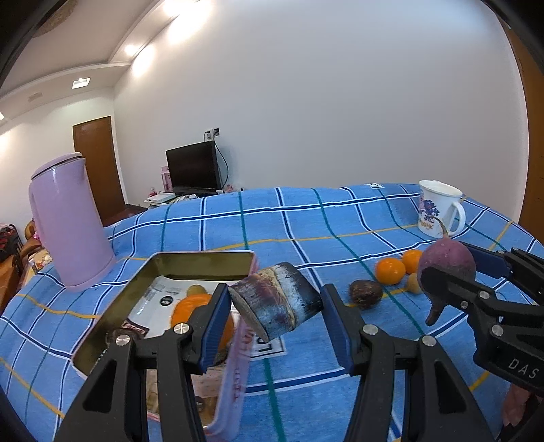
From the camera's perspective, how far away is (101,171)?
2870 millimetres

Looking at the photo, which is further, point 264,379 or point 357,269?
point 357,269

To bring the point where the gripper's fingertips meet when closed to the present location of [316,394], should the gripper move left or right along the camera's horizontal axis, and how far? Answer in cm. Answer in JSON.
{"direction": "right", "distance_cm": 3.2}

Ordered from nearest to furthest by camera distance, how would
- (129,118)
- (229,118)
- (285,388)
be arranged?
(285,388)
(229,118)
(129,118)

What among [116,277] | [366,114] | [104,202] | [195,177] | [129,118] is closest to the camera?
[116,277]

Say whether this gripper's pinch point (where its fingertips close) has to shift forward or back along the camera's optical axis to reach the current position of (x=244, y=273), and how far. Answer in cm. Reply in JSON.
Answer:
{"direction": "forward", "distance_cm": 12.9}

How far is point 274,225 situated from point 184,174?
1897 mm

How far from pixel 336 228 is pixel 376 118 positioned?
109.3cm

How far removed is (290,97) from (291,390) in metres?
1.57

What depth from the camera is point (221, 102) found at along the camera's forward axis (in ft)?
5.04

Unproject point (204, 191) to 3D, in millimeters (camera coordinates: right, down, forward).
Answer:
(-652, -396, 1838)

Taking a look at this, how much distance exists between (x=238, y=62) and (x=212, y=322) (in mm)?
1913

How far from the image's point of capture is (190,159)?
5.905 feet

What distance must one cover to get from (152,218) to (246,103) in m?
1.46

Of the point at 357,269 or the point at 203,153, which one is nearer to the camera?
the point at 357,269

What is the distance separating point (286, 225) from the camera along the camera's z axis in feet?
1.25

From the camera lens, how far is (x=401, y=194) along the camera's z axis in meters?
0.42

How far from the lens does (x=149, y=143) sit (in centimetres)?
234.8

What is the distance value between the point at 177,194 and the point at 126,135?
79.65 inches

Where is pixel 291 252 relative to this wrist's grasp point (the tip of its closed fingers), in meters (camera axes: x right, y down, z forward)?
(0.026, -0.007, 0.183)

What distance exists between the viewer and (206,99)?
1.60 m

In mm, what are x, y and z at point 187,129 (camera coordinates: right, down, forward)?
(-915, -1105, 1867)

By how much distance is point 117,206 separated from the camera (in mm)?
3346

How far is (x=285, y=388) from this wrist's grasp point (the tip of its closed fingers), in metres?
0.09

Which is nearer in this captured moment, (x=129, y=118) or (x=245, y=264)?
(x=245, y=264)

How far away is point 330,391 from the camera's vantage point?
12.5cm

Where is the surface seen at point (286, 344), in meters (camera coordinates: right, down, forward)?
(0.011, 0.102, 0.175)
